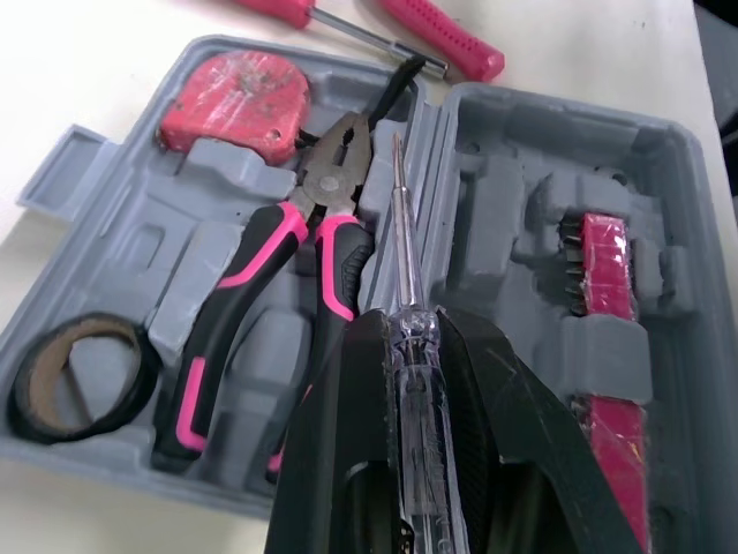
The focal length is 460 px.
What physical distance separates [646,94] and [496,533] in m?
0.263

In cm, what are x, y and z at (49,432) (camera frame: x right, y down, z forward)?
(-9.5, 4.5, 13.3)

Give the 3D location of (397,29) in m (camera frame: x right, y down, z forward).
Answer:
(0.016, -0.146, 0.263)

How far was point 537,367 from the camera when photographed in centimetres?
16.2

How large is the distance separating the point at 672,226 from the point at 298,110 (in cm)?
16.7

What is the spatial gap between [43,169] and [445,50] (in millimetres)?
199

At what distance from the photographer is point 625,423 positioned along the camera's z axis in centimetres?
14.2

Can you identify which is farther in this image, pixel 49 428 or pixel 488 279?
pixel 488 279

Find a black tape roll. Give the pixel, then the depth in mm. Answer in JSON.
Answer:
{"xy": [25, 405], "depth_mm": 137}

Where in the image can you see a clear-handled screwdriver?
[403, 346]

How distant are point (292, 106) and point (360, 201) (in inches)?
2.19

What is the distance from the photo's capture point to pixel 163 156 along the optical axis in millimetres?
197

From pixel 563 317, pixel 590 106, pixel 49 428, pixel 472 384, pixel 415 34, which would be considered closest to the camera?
pixel 472 384

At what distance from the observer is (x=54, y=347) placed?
0.149 m

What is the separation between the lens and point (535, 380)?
70 millimetres

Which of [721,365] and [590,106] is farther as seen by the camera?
[590,106]

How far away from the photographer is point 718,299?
16.3cm

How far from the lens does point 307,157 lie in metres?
0.192

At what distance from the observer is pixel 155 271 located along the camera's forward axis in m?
0.174
